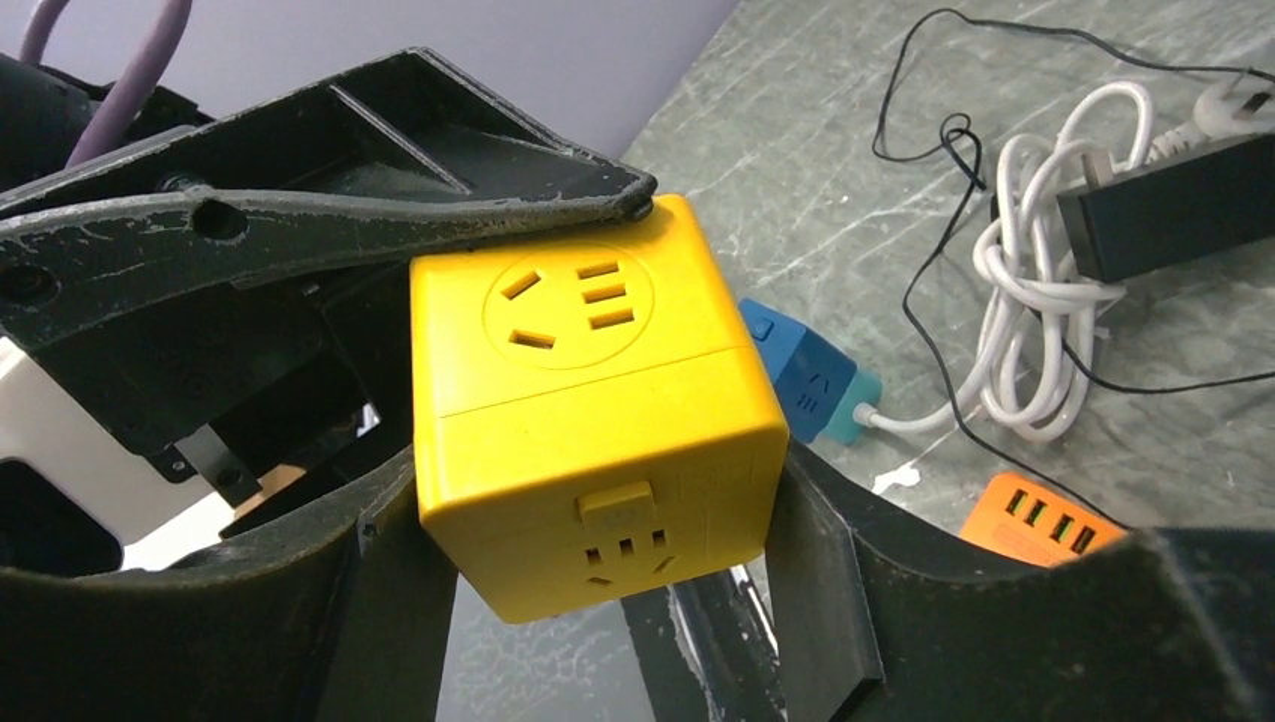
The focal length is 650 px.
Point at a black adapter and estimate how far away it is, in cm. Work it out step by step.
Position in the image: (1179, 209)
Endpoints: (1163, 161), (1191, 258)
Apparent span = sqrt((1191 - 1163)^2 + (258 - 161)^2) = 101 px
Real span ≈ 4.5 cm
Depth = focal length * real span / apparent span = 650 * 4.5 / 101 = 29.0 cm
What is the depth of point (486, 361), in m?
0.11
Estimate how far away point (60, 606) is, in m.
0.04
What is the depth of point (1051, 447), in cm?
33.3
